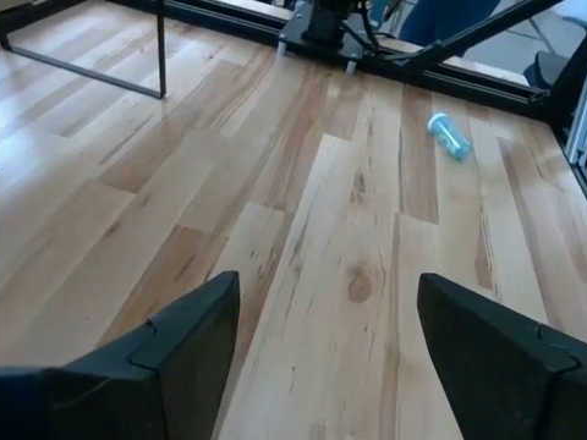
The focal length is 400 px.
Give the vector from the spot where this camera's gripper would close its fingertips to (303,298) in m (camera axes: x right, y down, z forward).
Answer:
(-0.005, 0.038, 0.180)

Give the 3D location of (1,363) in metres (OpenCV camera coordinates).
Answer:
(-0.165, 0.081, 0.225)

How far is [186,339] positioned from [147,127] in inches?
15.01

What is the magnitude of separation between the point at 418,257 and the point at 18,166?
34.9cm

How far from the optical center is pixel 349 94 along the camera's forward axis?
0.54 m

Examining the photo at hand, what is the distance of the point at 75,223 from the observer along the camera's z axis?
0.30m

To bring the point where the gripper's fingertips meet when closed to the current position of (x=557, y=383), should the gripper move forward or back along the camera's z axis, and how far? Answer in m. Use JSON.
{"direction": "back", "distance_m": 0.051}

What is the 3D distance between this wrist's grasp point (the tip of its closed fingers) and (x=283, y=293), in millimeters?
185

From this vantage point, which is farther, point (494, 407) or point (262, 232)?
point (262, 232)

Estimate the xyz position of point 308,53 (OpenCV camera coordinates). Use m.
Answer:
(0.023, -0.249, 0.591)

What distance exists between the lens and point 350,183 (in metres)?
0.40

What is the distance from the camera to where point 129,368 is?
0.190ft

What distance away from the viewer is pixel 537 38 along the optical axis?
131.67 inches

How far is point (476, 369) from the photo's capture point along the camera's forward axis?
79 millimetres

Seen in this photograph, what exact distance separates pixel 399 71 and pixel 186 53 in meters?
0.31

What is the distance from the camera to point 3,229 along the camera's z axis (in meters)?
0.29

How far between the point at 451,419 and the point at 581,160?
43.7 centimetres

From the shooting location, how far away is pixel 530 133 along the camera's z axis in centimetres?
55.6

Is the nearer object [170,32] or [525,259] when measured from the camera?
[525,259]

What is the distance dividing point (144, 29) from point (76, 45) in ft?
0.35

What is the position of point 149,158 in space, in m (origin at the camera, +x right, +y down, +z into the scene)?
(-0.134, -0.058, 0.372)

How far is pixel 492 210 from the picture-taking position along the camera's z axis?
406 mm

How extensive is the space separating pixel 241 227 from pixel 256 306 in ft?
0.25

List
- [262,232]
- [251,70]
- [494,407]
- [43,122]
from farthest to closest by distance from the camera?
[251,70], [43,122], [262,232], [494,407]

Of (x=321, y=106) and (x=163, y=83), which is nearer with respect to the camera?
(x=163, y=83)

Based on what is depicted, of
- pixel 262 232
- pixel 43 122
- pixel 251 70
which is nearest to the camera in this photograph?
pixel 262 232

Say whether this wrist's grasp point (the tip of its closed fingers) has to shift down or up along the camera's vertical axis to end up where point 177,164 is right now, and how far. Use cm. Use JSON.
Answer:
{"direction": "up", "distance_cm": 7.2}
